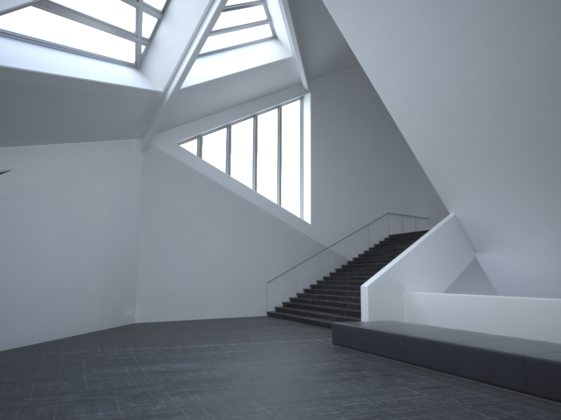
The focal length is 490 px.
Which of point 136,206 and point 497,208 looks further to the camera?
point 136,206

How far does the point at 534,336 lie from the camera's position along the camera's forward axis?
9.91m

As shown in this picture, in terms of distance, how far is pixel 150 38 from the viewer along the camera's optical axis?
45.3ft

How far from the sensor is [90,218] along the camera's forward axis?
42.1ft

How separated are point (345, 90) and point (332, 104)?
128cm

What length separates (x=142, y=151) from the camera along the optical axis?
52.9ft

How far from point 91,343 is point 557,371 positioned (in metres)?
9.09

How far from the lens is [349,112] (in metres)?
22.9

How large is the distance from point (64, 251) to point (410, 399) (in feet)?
29.5

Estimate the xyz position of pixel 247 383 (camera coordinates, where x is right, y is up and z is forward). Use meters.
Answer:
(-0.46, -2.43, 6.81)

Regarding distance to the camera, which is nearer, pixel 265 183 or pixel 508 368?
pixel 508 368

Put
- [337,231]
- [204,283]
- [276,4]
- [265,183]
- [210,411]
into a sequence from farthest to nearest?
[337,231] → [265,183] → [204,283] → [276,4] → [210,411]

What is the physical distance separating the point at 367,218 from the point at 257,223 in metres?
6.51

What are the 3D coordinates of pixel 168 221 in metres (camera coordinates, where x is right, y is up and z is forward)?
(-3.80, -0.40, 16.47)

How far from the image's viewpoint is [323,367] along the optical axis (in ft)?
26.3

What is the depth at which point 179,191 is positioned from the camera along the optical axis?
16.8 meters

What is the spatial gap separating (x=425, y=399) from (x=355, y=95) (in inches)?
754

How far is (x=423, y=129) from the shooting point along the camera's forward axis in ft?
46.1

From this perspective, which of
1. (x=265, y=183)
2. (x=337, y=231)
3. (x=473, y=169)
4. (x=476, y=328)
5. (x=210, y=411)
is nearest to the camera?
(x=210, y=411)

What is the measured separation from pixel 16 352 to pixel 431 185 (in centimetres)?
2163

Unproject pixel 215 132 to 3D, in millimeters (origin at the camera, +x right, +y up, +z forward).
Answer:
(-2526, 3013, 18748)

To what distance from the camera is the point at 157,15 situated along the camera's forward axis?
13.1m
